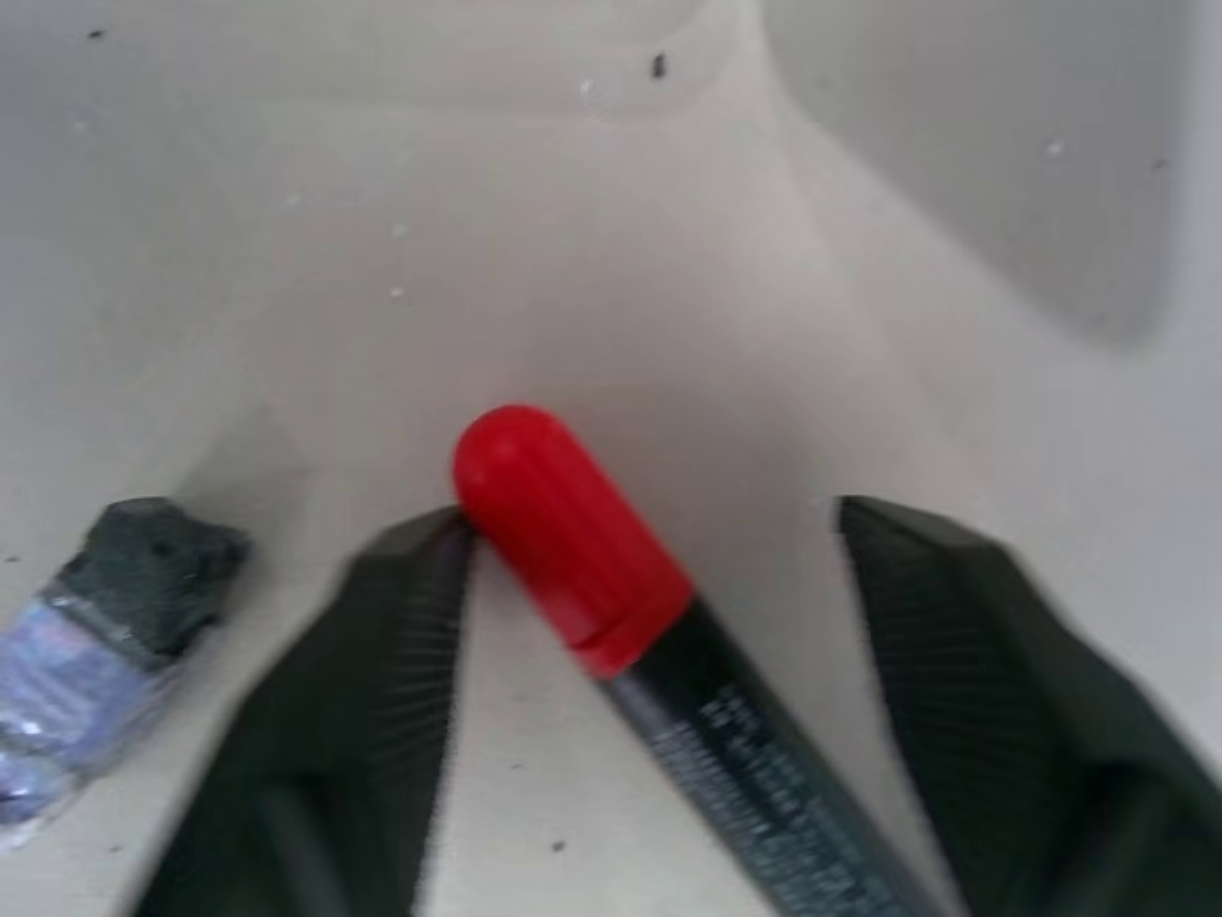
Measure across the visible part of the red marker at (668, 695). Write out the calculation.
True size ≈ 1.7 cm
Endpoints: (632, 724), (732, 645)
Size in pixels = sqrt((732 - 632)^2 + (724 - 645)^2) = 127 px
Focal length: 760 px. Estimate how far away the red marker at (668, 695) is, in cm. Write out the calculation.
Depth = focal length * true size / size in pixels = 760 * 1.7 / 127 = 10.2 cm
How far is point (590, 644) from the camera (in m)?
0.097
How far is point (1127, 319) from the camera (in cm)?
12.0
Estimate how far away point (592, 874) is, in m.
0.108
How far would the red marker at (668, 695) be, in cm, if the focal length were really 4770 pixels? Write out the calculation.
Depth = focal length * true size / size in pixels = 4770 * 1.7 / 127 = 63.9 cm
